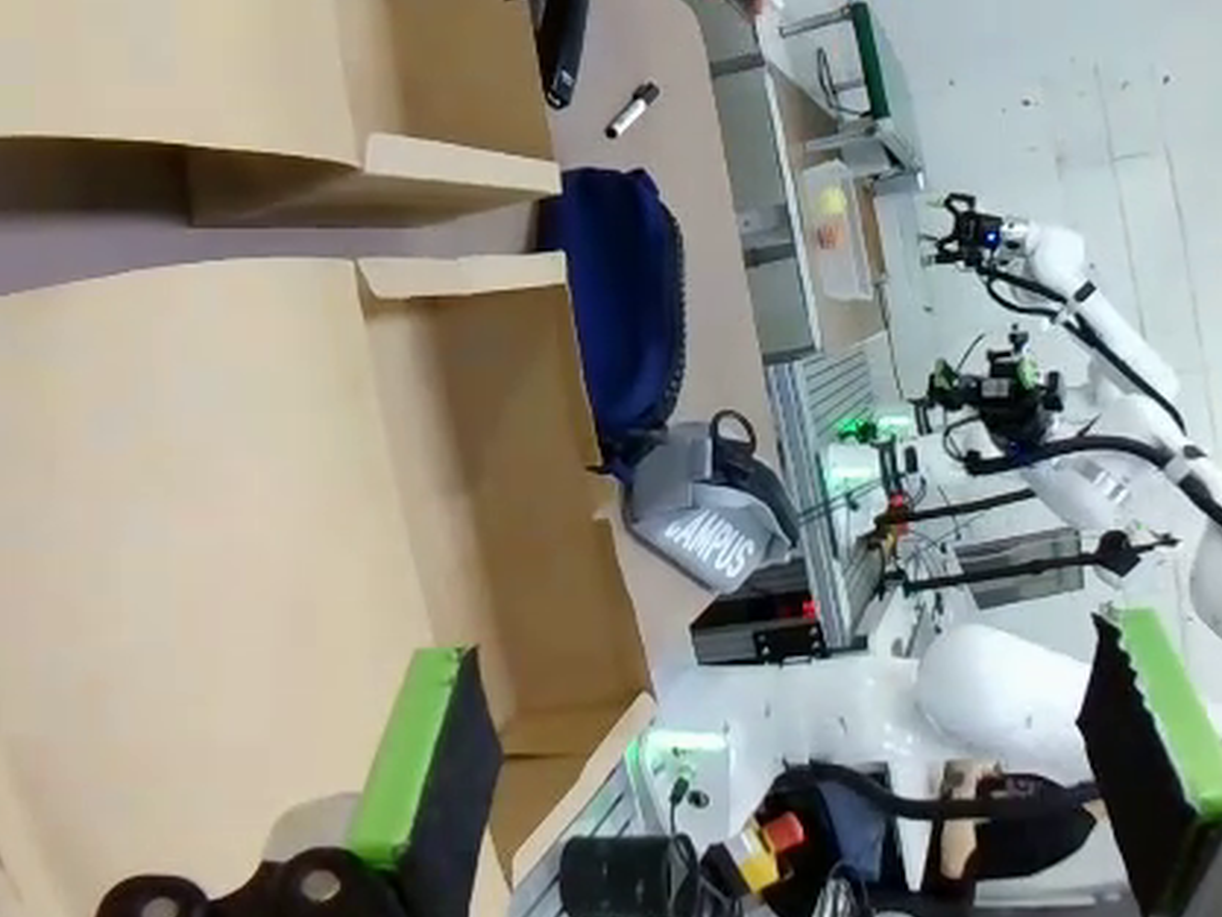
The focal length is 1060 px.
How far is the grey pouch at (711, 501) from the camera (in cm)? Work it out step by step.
Physical size ≈ 11.0 cm
Endpoints: (643, 538), (772, 470)
Apparent size = √((772 - 643)² + (538 - 470)²) = 146 px
Depth = focal length × physical size / apparent size = 1060 × 11.0 / 146 = 79.9 cm
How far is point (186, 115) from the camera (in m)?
0.271
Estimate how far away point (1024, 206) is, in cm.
353.7
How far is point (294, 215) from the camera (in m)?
0.425
